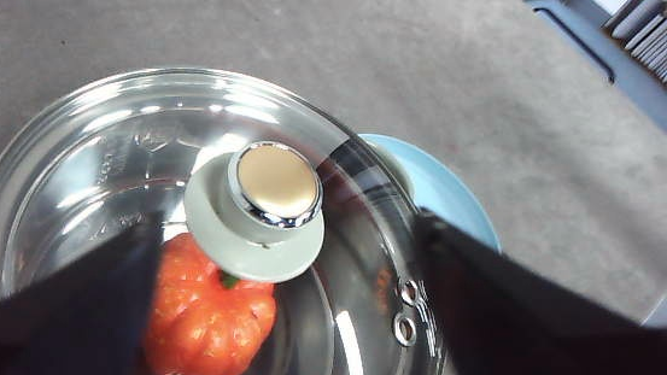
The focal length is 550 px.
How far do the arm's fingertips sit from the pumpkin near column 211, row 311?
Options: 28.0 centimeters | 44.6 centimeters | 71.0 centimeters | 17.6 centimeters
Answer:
17.6 centimeters
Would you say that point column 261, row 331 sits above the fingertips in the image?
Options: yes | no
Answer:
no
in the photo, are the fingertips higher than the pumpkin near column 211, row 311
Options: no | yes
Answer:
yes
